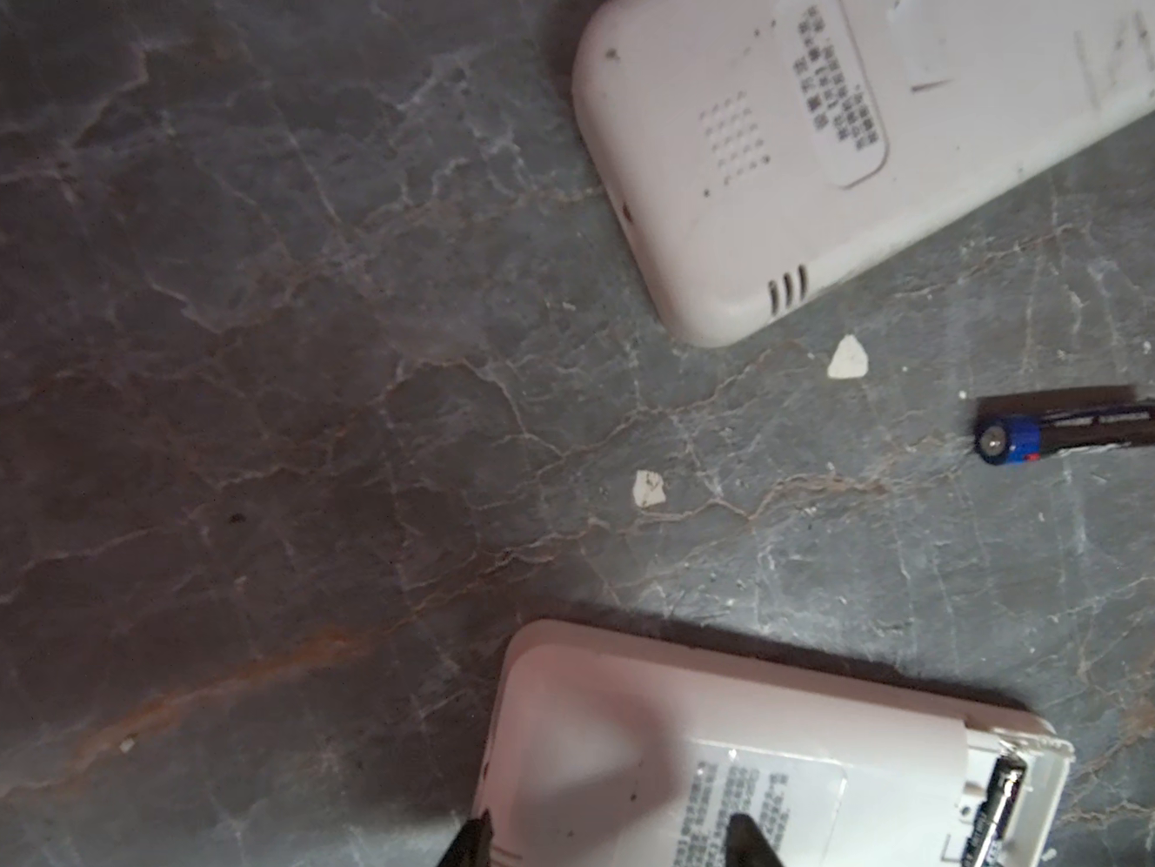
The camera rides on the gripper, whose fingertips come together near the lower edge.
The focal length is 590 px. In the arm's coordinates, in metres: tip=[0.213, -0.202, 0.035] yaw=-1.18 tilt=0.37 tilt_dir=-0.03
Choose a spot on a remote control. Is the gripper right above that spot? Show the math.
Remote control: pixel (592, 720)
Spot straight below the gripper: (590, 806)
Offset right in the picture ≈ 0.001 m
Offset up in the picture ≈ 0.015 m
Picture right, in the arm's axes = (cos(yaw), sin(yaw)) = (cos(-1.18), sin(-1.18)) = (0.381, -0.925)
Picture up, in the arm's axes = (-sin(yaw), cos(yaw)) = (0.925, 0.381)
Move = offset right · picture right + offset up · picture up = 0.001 · (0.381, -0.925) + 0.015 · (0.925, 0.381) = (0.014, 0.005) m
New position = tip + move = (0.213, -0.202) + (0.014, 0.005) = (0.227, -0.197) m
Length of the move = √(0.014² + 0.005²) = 0.015 m
Lined up (within 0.02 m)? 0.015 < 0.02, so yes
